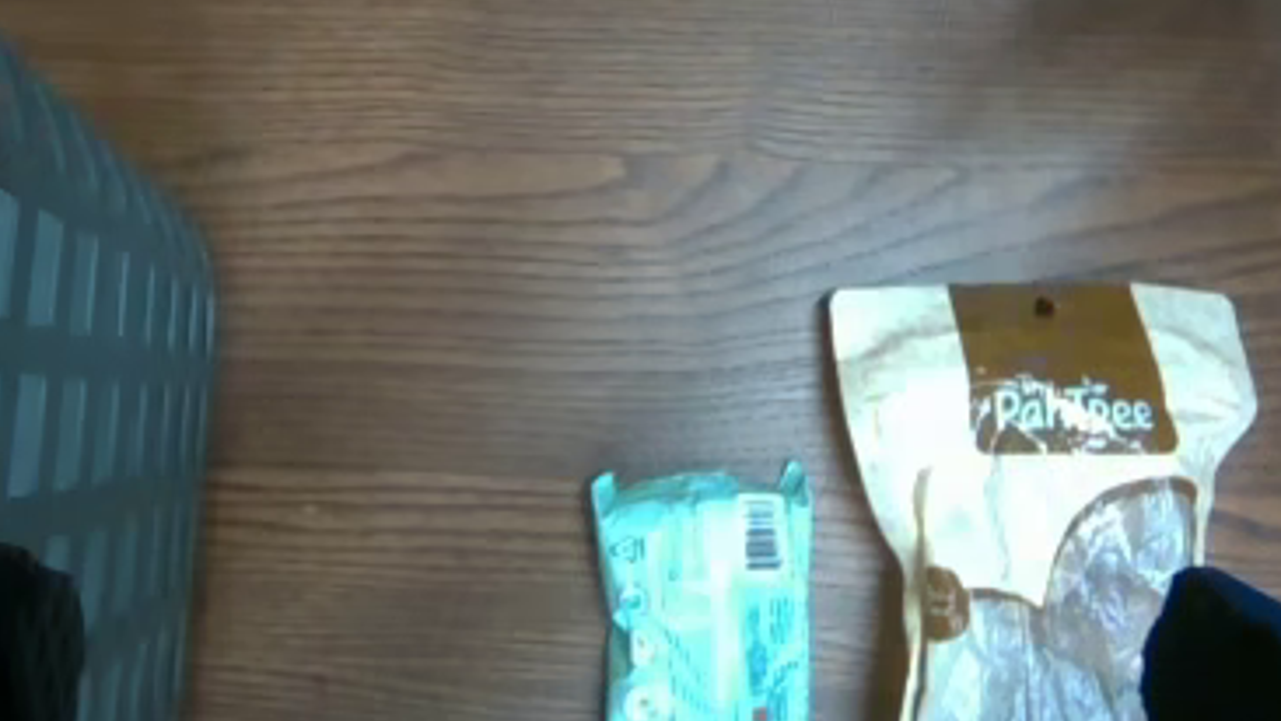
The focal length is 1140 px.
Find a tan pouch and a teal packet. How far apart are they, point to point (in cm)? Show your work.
Tan pouch: at (1055, 404), depth ≈ 39.0 cm
Teal packet: at (705, 537), depth ≈ 39.5 cm
Gap across the image ≈ 12.9 cm
Depth gap = 39.5 − 39.0 = 0.5 cm
Total distance = √(gap across the image² + depth gap²) = √(12.9² + 0.5²) = 12.9 cm
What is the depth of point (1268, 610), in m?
0.08
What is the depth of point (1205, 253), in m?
0.43
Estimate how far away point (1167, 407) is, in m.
0.39
